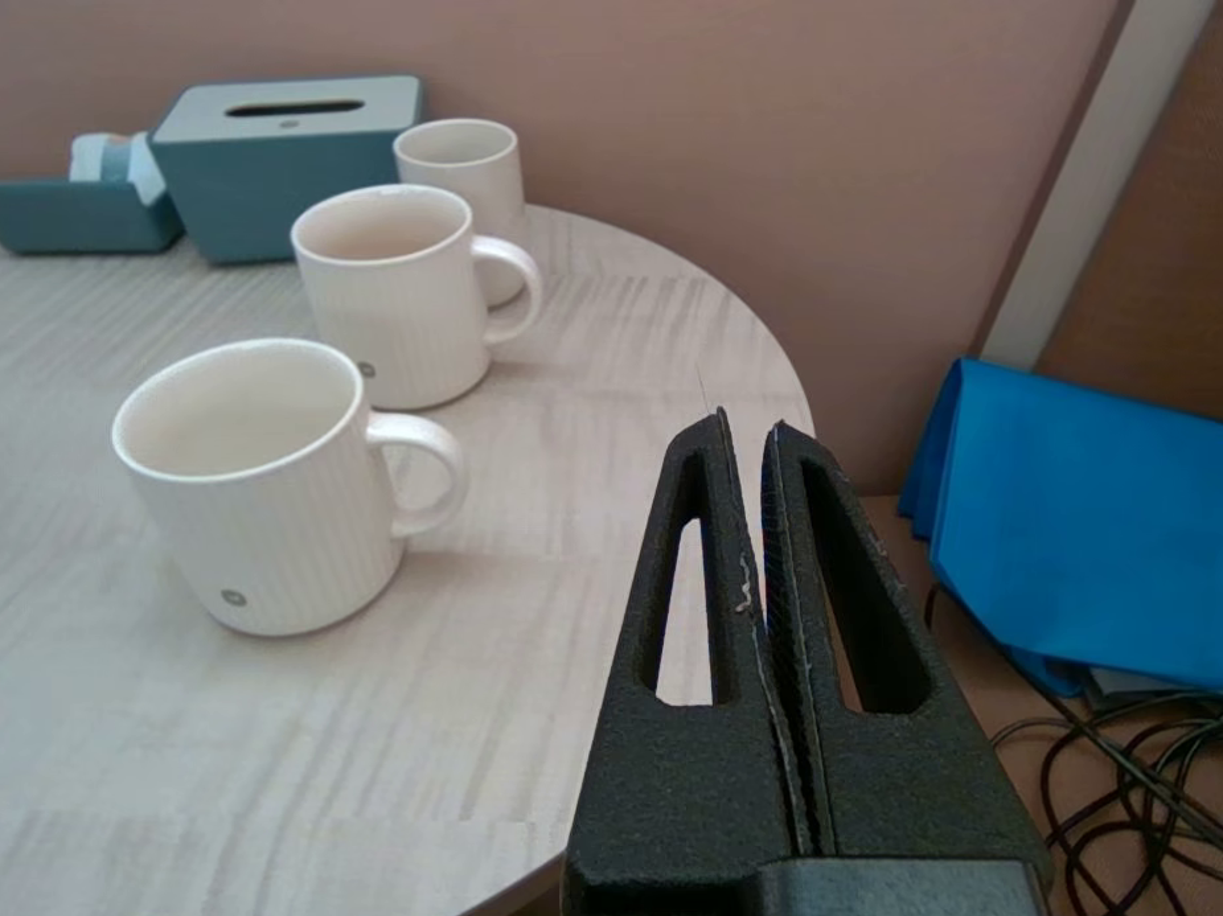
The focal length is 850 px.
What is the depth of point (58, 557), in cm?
40.4
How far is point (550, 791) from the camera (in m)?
0.318
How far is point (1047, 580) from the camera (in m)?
0.685
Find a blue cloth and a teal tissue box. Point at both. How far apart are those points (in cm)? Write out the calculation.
Blue cloth: pixel (1094, 504), depth ≈ 70.1 cm
Teal tissue box: pixel (54, 216), depth ≈ 59.5 cm
Difference in the image plane ≈ 81.6 cm
Depth difference = 70.1 - 59.5 = 10.6 cm
Distance = sqrt(difference in the image plane^2 + depth difference^2) = sqrt(81.6^2 + 10.6^2) = 82.3 cm
